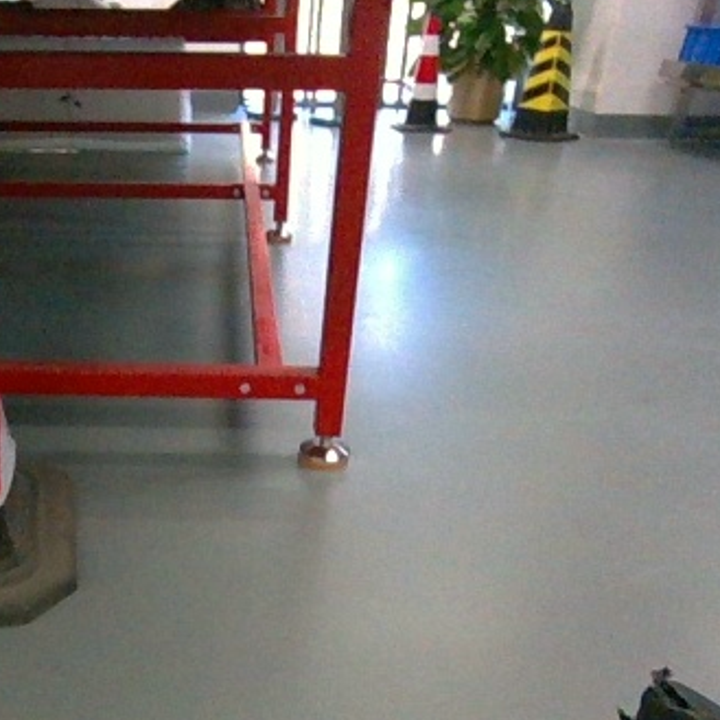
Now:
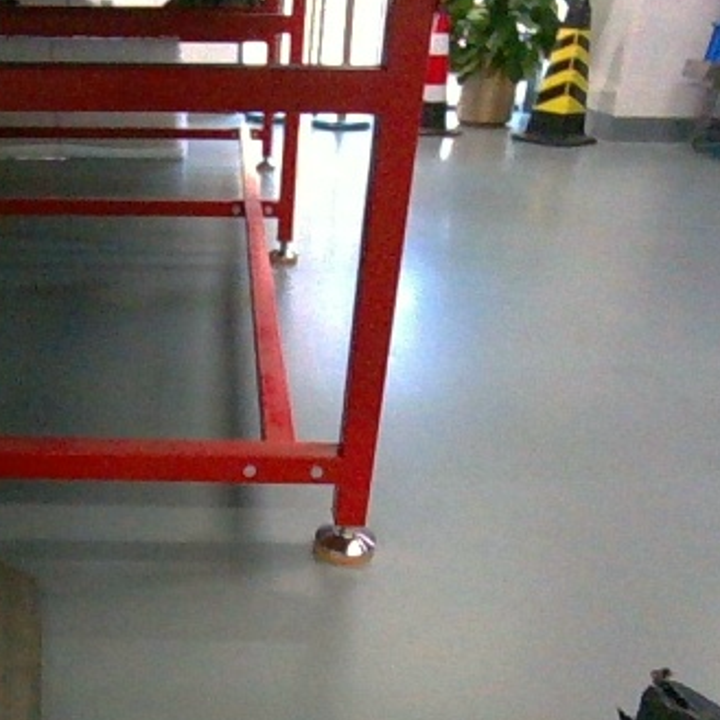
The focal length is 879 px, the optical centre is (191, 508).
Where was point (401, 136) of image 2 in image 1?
[364, 108]
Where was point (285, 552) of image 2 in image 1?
[274, 461]
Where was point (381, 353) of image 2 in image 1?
[351, 284]
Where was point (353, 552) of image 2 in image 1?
[331, 459]
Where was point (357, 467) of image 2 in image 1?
[334, 384]
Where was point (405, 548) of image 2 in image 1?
[378, 460]
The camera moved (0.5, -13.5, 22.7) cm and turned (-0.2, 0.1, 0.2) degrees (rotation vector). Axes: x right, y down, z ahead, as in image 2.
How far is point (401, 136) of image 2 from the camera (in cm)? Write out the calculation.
In image 1: (364, 108)
Lens distortion: small
With the camera's turn undone = (364, 108) rotated by (0.2, -0.1, -0.2) degrees = (361, 104)
Disparity in x = 361 - 401 = -40 px
Pixels from centre = 361 - 191 = 170 px
Depth = (focal length * move right - pixels from centre * move ahead) / disparity = (879 * 0.5 - 170 * 22.7) / (-40) = (439.5 - 3859) / (-40) = -3419.5 / (-40) = 85.5 cm
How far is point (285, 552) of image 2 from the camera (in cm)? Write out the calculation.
In image 1: (274, 461)
Lens distortion: small
With the camera's turn undone = (274, 461) rotated by (0.2, -0.1, -0.2) degrees = (272, 458)
Disparity in y = 458 - 552 = -94 px
Pixels from centre = 458 - 508 = -50 px
Depth = (focal length * move down - pixels from centre * move ahead) / disparity = (879 * (-13.5) - (-50) * 22.7) / (-94) = (-11866.5 - (-1135)) / (-94) = -10731.5 / (-94) = 114.2 cm
